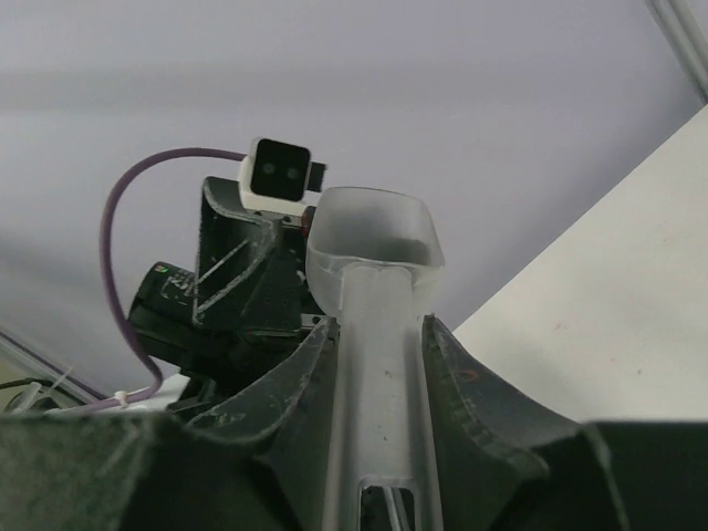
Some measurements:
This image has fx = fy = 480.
What is the depth value of the empty bowl near (375, 238)? [millimeters] Digits only.
176
Point (627, 186) is how far from the camera? [millimeters] Digits only.
669
Report the depth value at point (576, 52). [millimeters] Digits only.
673
How far from the camera would you say point (401, 376) is? [millimeters] Digits only.
123
